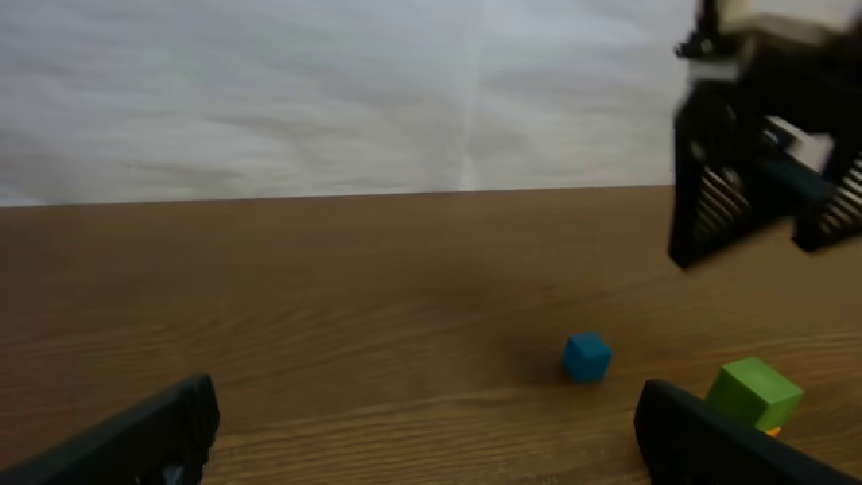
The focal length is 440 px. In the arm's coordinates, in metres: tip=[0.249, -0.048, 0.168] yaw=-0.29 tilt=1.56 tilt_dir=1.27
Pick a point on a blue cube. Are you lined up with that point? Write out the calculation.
Blue cube: at (587, 354)
Spot straight below the gripper: below the image
Gap right in the image ≈ 0.129 m
Gap up in the image ≈ 0.198 m
Image right, in the arm's axes = (cos(yaw), sin(yaw)) = (cos(-0.29), sin(-0.29)) = (0.958, -0.286)
Image up, in the arm's axes = (-sin(yaw), cos(yaw)) = (0.286, 0.958)
Move = gap right * image right + gap up * image up = 0.129 * (0.958, -0.286) + 0.198 * (0.286, 0.958) = (0.180, 0.153) m
New position = tip + move = (0.249, -0.048) + (0.180, 0.153) = (0.429, 0.105) m
Length of the move = sqrt(0.180^2 + 0.153^2) = 0.236 m
Lined up (within 0.02 m)? 0.236 >= 0.02, so no
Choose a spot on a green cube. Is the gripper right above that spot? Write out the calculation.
Green cube: at (752, 395)
Spot straight below the gripper: below the image
Gap right in the image ≈ 0.168 m
Gap up in the image ≈ 0.099 m
Image right, in the arm's axes = (cos(yaw), sin(yaw)) = (cos(-0.29), sin(-0.29)) = (0.958, -0.286)
Image up, in the arm's axes = (-sin(yaw), cos(yaw)) = (0.286, 0.958)
Move = gap right * image right + gap up * image up = 0.168 * (0.958, -0.286) + 0.099 * (0.286, 0.958) = (0.189, 0.047) m
New position = tip + move = (0.249, -0.048) + (0.189, 0.047) = (0.438, -0.001) m
Length of the move = sqrt(0.189^2 + 0.047^2) = 0.195 m
Lined up (within 0.02 m)? 0.195 >= 0.02, so no
